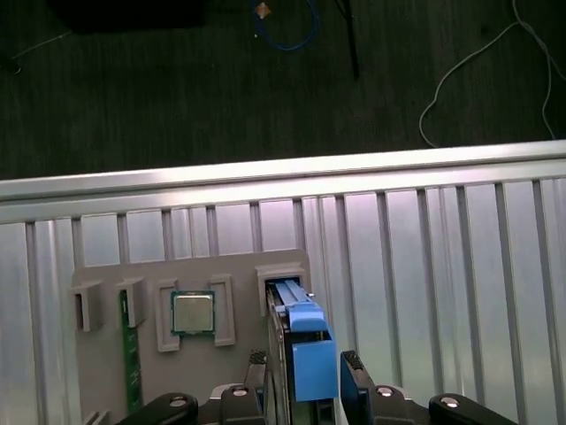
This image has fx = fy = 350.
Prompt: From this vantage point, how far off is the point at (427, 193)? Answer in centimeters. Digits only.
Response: 33.4

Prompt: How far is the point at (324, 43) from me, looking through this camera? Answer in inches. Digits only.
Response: 46.9

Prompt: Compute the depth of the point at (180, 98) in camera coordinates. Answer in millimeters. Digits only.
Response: 1142

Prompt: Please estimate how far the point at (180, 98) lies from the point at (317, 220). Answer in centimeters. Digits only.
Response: 97.6

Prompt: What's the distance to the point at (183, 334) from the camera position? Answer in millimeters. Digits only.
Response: 295

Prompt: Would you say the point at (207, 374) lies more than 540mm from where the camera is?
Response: No

